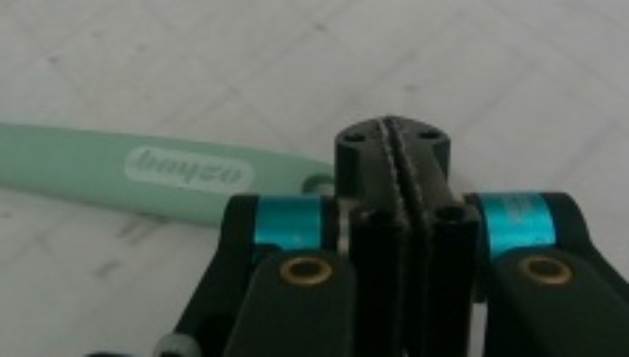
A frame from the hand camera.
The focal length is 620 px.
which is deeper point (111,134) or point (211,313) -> Between point (211,313) and point (111,134), the one that lies farther from the camera is point (111,134).
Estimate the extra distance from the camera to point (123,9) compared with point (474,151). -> The difference in camera distance, point (123,9) minus point (474,151), is 2.4 cm.
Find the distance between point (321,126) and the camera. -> Point (321,126) sits 12.2 cm from the camera.
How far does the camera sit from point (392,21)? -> Looking through the camera, point (392,21) is about 13.2 cm away.
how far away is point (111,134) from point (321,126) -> As the crow flies, point (321,126) to point (111,134) is 4.2 cm.
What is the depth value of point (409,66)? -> In camera coordinates, point (409,66) has a depth of 12.7 cm.
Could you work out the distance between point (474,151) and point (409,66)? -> In the real scene, point (474,151) and point (409,66) are separated by 2.3 cm, point to point.
